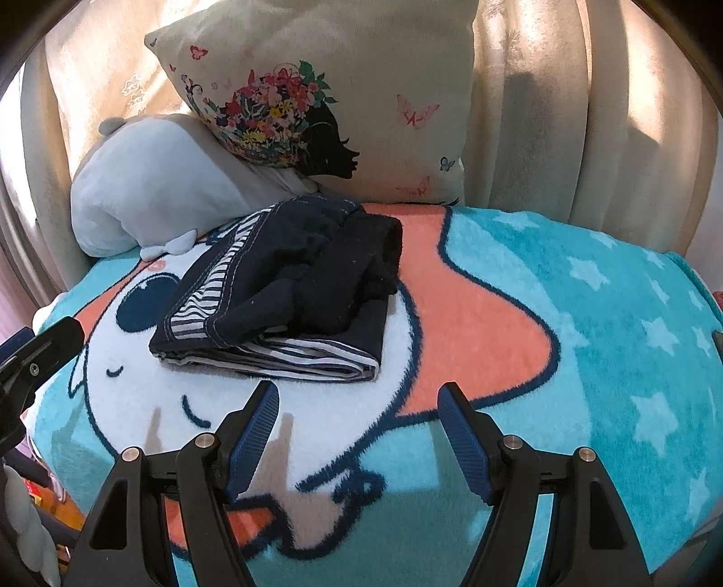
| relative depth the point at (440, 227) wrt the point at (508, 376) (centimeters) | 11.4 |
| the point at (289, 278) camera range (centimeters) | 15.3 |
| direct distance the point at (328, 535)–the point at (340, 102) (centimeters) | 31.0 |
